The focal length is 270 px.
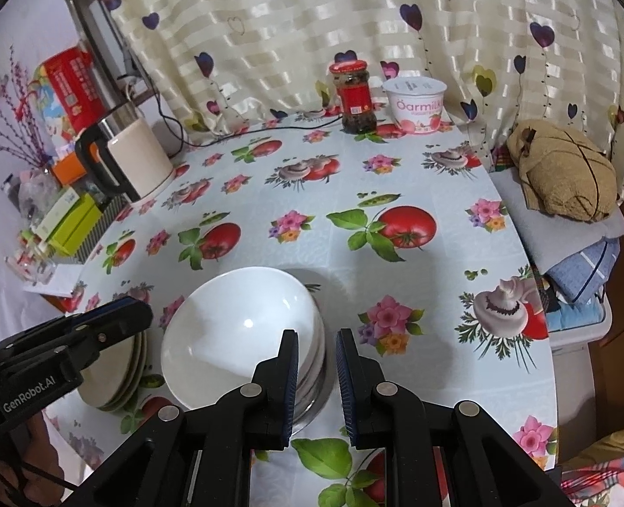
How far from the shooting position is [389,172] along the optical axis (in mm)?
360

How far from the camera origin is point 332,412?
0.615 ft

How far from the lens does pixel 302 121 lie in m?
0.564

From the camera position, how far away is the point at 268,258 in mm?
311

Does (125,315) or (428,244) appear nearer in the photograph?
(125,315)

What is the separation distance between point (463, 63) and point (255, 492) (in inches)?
29.58

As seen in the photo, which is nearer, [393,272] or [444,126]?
[393,272]

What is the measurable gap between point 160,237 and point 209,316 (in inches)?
12.74

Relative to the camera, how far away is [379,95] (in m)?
0.511

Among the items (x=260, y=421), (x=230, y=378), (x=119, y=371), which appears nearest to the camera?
(x=260, y=421)

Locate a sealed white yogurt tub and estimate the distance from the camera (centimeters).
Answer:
(417,106), 37.0 centimeters

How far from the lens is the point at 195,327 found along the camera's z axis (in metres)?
0.159

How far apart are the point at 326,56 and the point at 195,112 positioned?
345mm

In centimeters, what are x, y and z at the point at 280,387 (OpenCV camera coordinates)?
(-1.0, 4.2, 7.8)

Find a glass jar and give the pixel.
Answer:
(356, 97)

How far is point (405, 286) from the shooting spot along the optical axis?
242 millimetres

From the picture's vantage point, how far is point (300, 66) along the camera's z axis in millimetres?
484

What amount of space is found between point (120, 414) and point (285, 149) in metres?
0.509

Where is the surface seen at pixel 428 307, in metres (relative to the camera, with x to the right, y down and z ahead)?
(0.105, 0.048, 0.222)
